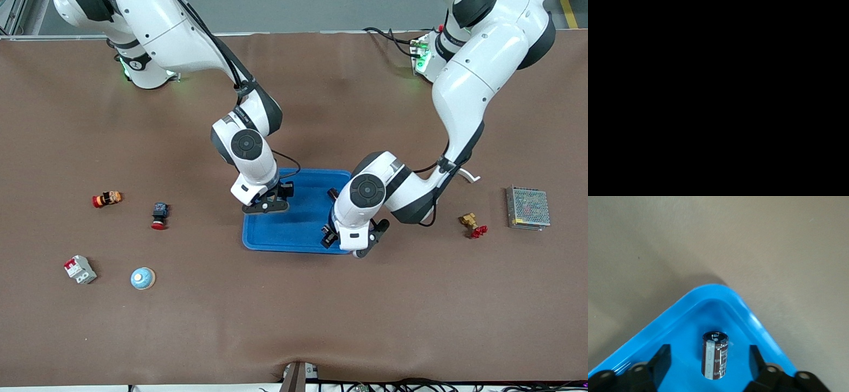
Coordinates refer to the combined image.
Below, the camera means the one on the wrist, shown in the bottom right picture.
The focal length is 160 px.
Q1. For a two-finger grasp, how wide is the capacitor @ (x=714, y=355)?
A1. 2.9 centimetres

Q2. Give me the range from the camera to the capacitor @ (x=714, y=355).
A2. 17.5 centimetres

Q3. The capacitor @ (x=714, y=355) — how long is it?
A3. 5.4 centimetres

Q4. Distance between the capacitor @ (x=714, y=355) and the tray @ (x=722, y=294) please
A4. 7.1 centimetres

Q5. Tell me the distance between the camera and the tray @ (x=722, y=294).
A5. 15.3 centimetres

